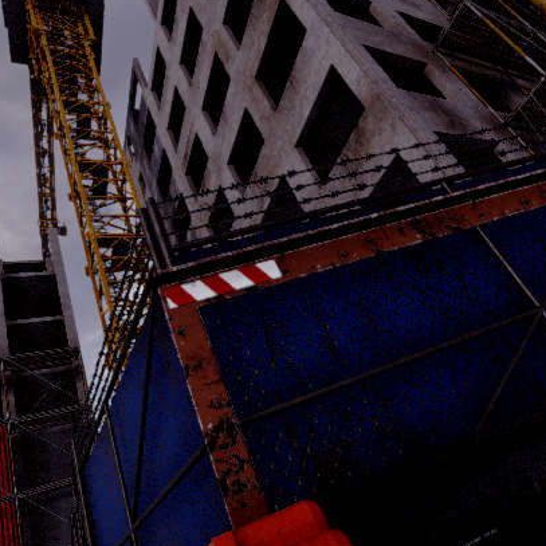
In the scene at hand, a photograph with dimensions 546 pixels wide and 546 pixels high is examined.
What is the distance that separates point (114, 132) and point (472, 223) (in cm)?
2494

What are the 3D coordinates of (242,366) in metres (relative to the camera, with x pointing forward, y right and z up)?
(2.27, -0.16, -0.51)

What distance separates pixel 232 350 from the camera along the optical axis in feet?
7.52

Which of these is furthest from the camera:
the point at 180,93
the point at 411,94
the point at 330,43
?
the point at 180,93

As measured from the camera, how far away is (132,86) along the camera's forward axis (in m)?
33.1

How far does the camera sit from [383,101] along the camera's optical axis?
454 inches

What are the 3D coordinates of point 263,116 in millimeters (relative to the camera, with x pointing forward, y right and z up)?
(16961, -303, 5840)

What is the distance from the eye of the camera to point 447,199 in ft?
8.04

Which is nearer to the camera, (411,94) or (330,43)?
(411,94)

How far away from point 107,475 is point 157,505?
1760mm

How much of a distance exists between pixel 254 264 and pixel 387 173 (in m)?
10.3

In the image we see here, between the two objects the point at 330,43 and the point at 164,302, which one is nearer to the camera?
the point at 164,302

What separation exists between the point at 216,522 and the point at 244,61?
1847 cm

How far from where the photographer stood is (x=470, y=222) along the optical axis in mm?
2471

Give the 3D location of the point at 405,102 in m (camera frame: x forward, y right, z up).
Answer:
(11.53, 3.50, 4.39)

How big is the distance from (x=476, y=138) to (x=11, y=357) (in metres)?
26.3

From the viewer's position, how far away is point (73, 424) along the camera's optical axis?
26225 millimetres

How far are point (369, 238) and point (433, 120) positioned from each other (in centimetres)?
1059

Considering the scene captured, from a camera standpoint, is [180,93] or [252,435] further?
[180,93]

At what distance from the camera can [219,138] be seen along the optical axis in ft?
67.7

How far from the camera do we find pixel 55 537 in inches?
1187

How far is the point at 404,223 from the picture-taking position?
8.00 ft

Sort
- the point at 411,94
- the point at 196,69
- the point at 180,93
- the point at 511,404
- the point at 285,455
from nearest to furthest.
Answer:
the point at 285,455 → the point at 511,404 → the point at 411,94 → the point at 196,69 → the point at 180,93
